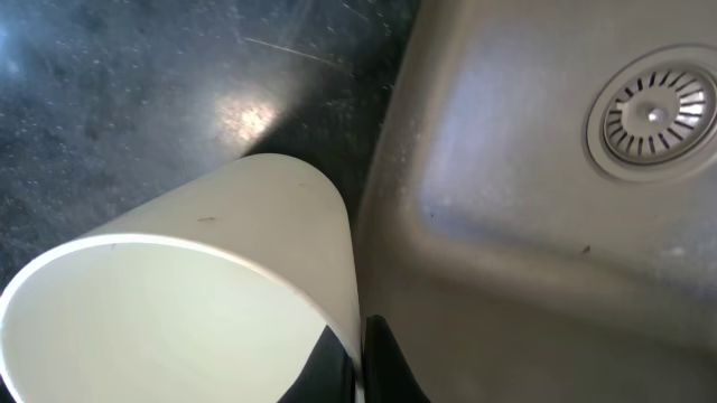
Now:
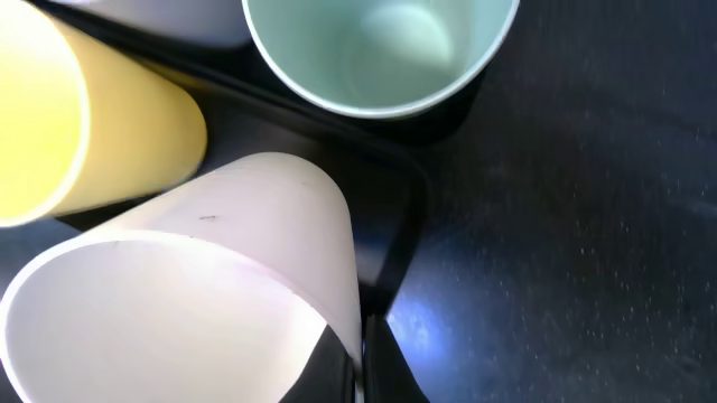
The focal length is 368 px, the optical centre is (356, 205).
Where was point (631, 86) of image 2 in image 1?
out of view
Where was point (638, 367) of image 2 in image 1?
out of view
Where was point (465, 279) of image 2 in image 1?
out of view
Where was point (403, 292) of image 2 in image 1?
out of view
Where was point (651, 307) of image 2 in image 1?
out of view
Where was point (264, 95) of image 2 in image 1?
out of view
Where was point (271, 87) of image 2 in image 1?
out of view
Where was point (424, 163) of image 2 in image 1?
out of view
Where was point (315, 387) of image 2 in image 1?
on the gripper
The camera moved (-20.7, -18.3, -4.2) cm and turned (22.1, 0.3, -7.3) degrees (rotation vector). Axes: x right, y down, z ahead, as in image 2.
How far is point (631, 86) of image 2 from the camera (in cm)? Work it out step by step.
Same point in image 1: out of view, so can't triangulate
Depth by eye ≈ 15.4 cm
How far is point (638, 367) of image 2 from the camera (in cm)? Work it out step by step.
Same point in image 1: out of view, so can't triangulate
Depth by eye ≈ 16.6 cm
